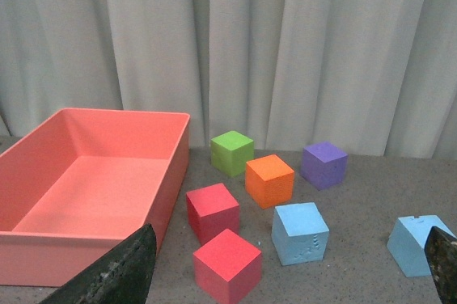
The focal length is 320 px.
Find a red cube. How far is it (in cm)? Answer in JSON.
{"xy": [229, 262], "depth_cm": 37.6}
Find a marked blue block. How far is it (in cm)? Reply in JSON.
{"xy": [299, 231], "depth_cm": 42.6}
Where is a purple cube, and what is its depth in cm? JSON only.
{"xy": [324, 162], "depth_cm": 57.7}
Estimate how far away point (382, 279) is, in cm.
44.1
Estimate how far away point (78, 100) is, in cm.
65.9
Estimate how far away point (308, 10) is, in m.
0.564
